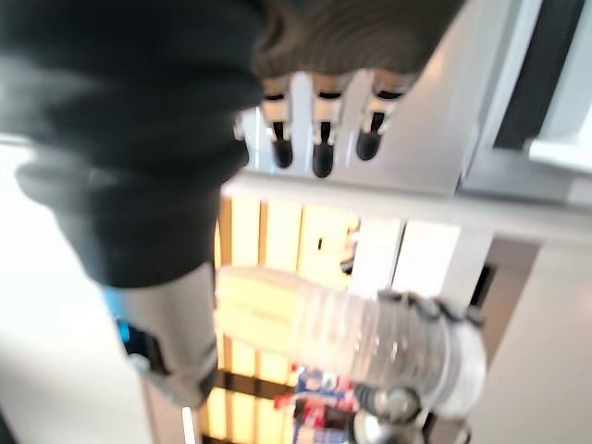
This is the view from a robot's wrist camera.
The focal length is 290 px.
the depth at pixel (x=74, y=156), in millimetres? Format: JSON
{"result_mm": 51}
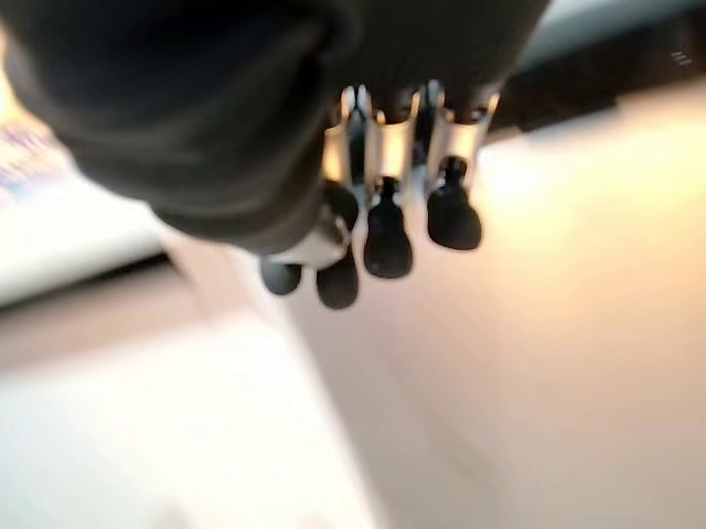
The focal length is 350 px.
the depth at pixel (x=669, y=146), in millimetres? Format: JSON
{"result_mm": 232}
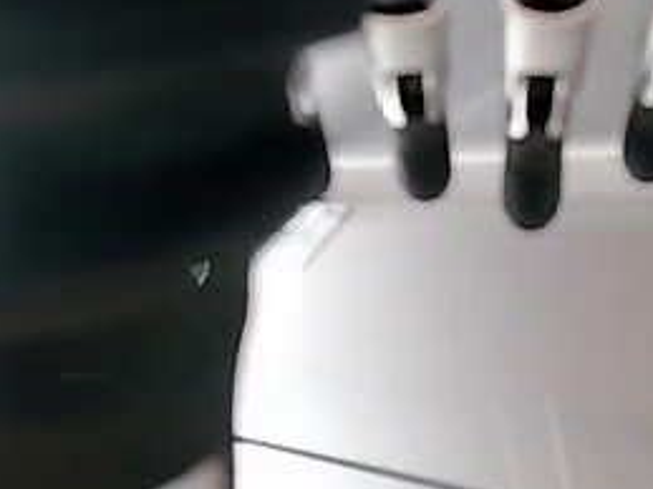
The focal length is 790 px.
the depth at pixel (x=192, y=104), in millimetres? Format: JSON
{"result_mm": 61}
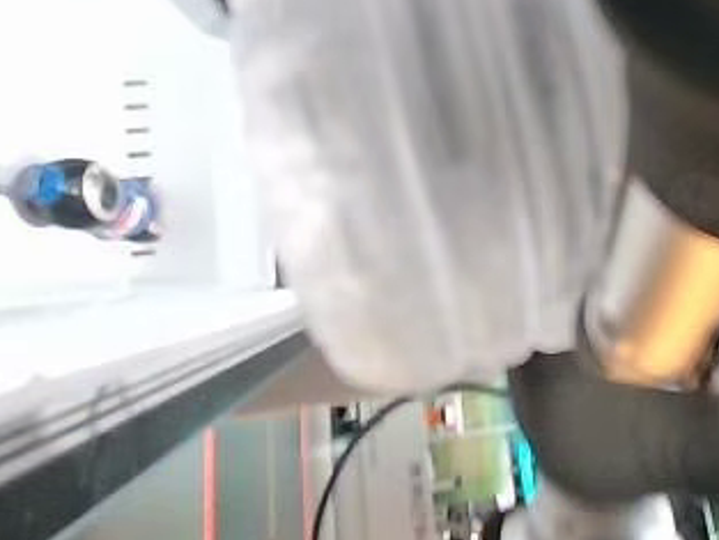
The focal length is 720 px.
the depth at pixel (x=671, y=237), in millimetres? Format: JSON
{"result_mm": 93}
